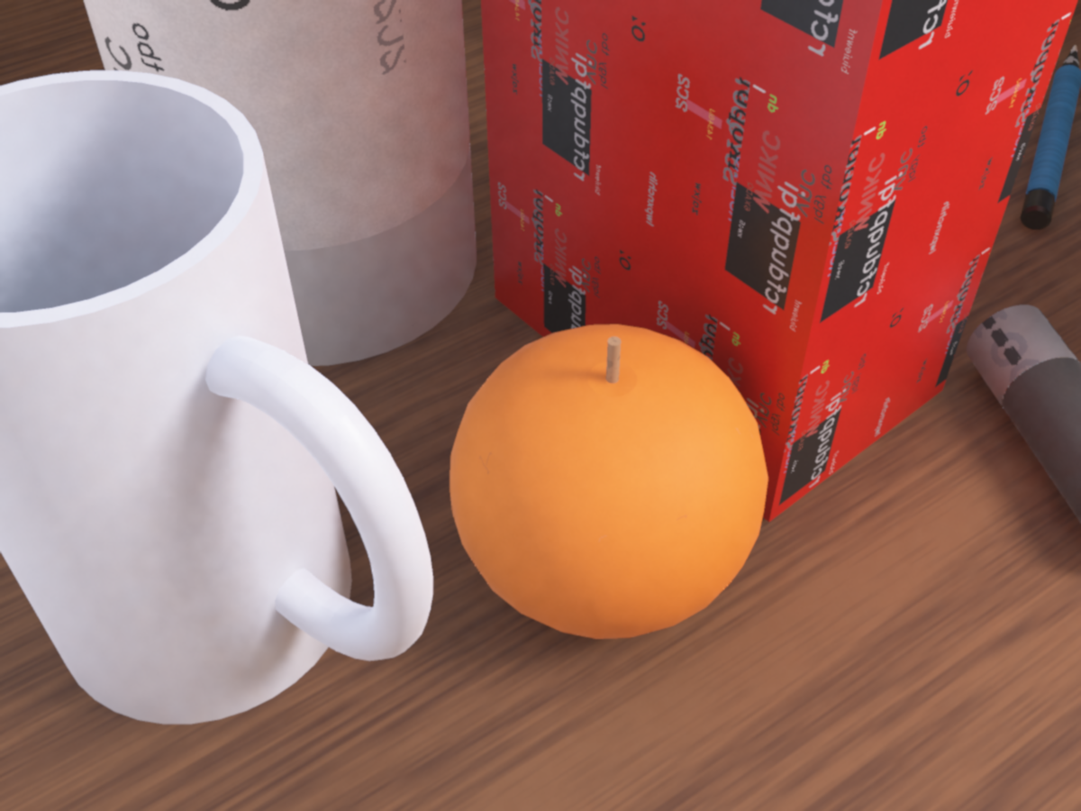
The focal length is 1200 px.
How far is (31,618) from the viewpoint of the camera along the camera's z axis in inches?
10.56

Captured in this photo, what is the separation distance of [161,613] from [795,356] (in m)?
0.133

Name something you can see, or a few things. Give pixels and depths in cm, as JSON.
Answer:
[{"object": "mug", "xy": [148, 423], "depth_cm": 18.7}, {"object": "pen", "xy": [1052, 145], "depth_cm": 37.2}]

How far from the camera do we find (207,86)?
0.259 metres

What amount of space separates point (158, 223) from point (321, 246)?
64 mm

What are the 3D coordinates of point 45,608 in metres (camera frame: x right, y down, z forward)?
(-0.094, 0.039, 0.228)

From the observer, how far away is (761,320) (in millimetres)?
248

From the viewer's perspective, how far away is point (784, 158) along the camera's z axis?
22.0 cm

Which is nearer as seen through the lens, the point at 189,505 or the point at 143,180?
the point at 189,505

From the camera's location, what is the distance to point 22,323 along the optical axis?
0.167m

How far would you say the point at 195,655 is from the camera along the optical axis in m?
0.233

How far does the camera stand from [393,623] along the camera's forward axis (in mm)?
207

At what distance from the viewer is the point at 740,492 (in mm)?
232

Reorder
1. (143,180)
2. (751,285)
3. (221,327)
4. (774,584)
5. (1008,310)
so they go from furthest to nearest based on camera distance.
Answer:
(1008,310) > (774,584) > (751,285) > (143,180) > (221,327)

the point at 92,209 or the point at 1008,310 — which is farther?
the point at 1008,310

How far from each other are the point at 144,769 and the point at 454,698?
6.4 cm

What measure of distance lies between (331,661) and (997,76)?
7.10 inches

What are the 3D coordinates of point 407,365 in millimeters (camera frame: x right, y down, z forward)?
(-36, -11, 321)
